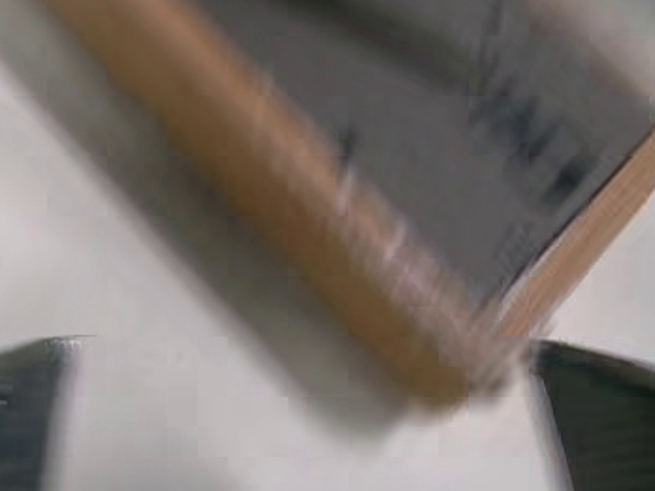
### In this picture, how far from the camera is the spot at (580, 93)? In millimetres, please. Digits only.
187

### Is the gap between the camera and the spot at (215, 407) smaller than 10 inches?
Yes.

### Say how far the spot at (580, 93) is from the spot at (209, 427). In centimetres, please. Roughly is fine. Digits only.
12

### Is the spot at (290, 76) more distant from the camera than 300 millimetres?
No.

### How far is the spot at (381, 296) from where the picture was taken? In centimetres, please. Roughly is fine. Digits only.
14

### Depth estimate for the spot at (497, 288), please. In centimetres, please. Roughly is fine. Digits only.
14

